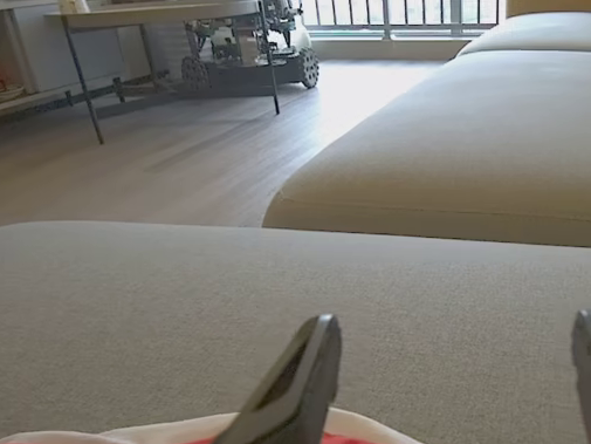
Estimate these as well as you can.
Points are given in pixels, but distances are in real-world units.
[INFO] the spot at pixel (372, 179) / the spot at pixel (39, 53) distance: 2.38m
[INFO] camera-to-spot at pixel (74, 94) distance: 2.96m
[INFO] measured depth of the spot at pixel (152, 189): 1.95m
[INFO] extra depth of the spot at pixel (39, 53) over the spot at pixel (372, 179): 2.02m
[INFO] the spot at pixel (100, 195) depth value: 1.96m
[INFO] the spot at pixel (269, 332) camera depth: 0.35m
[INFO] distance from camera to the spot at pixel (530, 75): 1.19m
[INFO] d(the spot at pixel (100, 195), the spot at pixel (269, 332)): 1.70m
